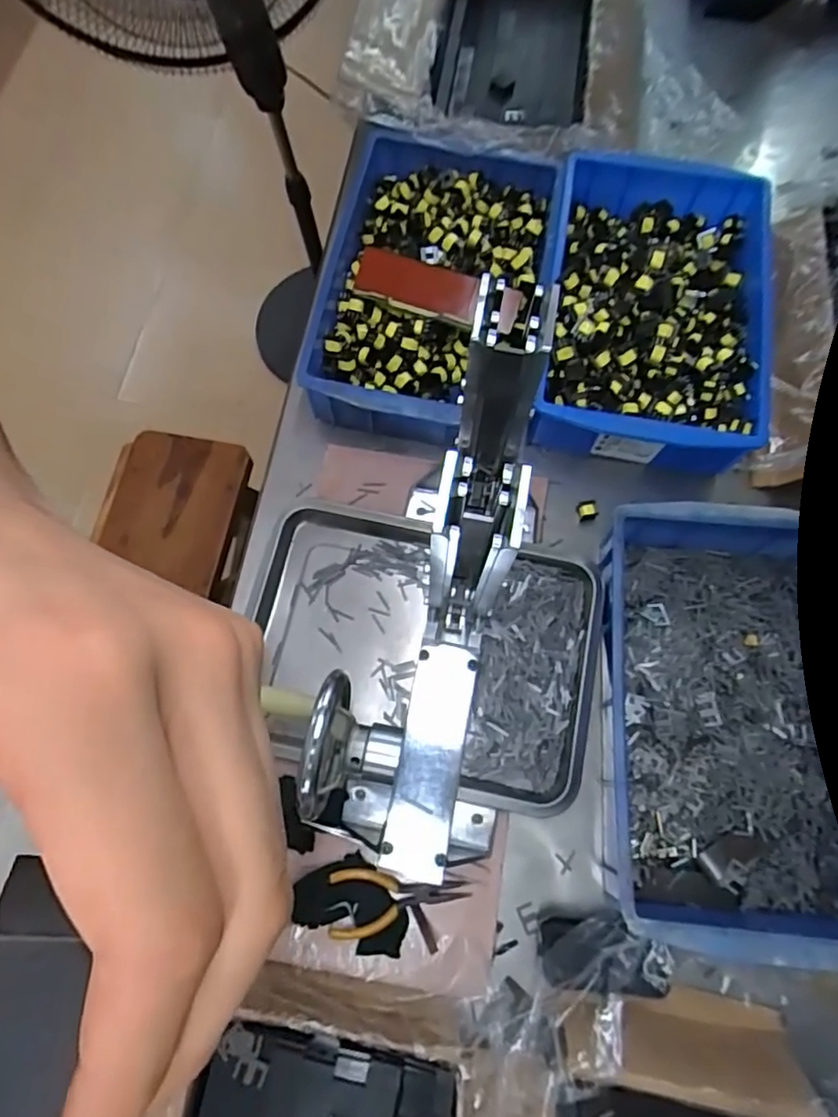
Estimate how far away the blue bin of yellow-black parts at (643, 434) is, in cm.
66.9
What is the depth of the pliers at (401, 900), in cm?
53.7
